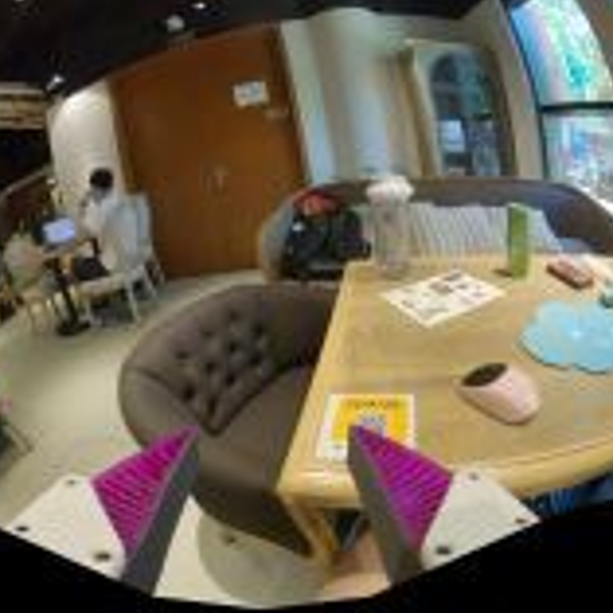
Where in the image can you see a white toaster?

I can't spot any white toaster.

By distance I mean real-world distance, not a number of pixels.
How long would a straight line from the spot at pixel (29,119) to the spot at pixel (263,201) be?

Close to 154.2 in.

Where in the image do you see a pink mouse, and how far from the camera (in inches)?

(501,392), 12.4 in

